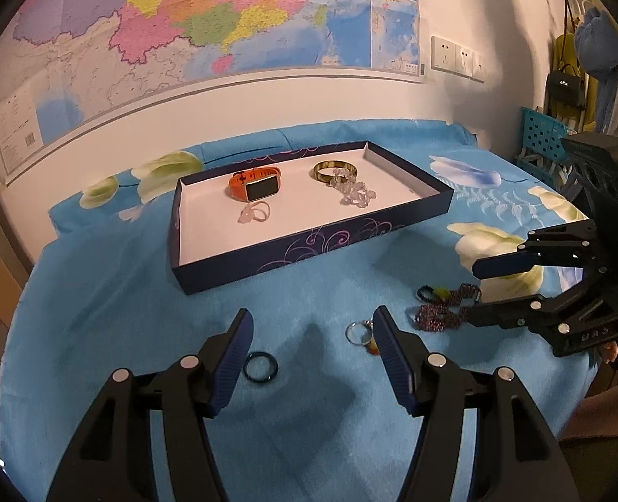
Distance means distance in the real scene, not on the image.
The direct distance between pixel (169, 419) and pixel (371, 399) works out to 116mm.
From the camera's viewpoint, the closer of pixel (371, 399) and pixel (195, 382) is pixel (195, 382).
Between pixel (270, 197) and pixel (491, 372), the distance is 288mm.
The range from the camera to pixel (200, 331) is 164mm.
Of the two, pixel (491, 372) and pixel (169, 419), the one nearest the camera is pixel (169, 419).
